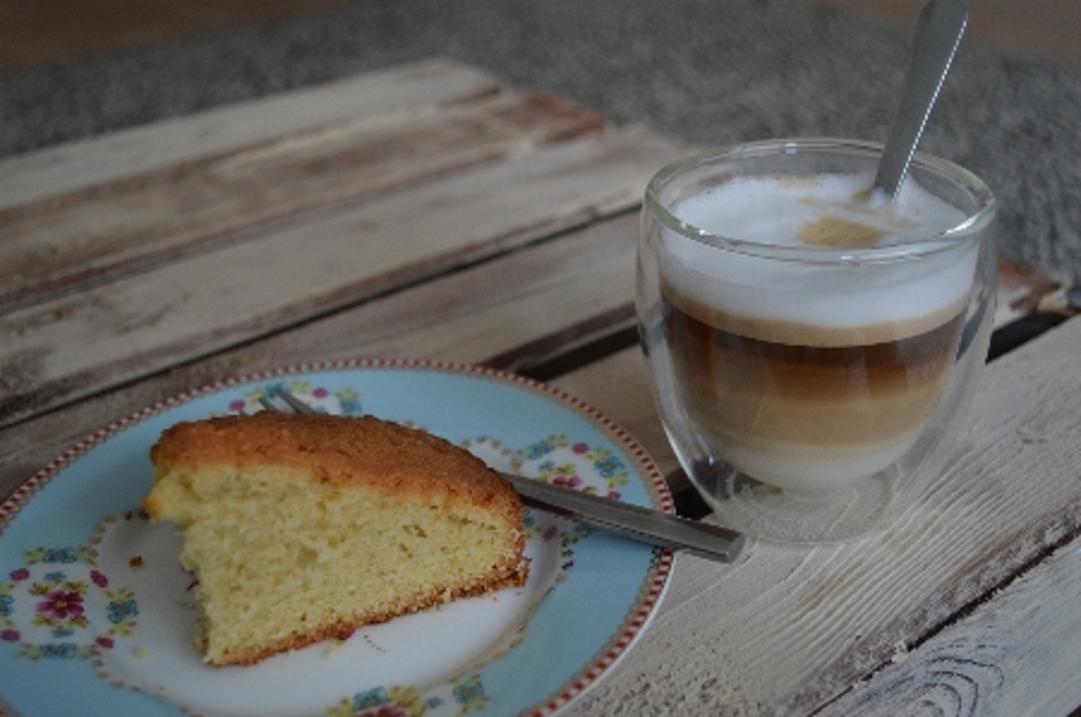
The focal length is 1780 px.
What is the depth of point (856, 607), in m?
0.44
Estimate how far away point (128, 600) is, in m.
0.45
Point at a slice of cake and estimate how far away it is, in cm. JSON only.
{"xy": [327, 523], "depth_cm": 44.3}
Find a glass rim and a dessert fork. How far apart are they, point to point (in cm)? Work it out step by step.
Glass rim: pixel (828, 252), depth ≈ 42.8 cm
Dessert fork: pixel (595, 509), depth ≈ 45.7 cm
Offset in the image plane ≈ 8.5 cm
Depth offset = 45.7 - 42.8 = 2.9 cm
Straight-line distance = √(offset in the image plane² + depth offset²) = √(8.5² + 2.9²) = 9.0 cm
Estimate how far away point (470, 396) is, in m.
0.52
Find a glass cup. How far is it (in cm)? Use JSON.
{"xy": [811, 327], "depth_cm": 43.8}
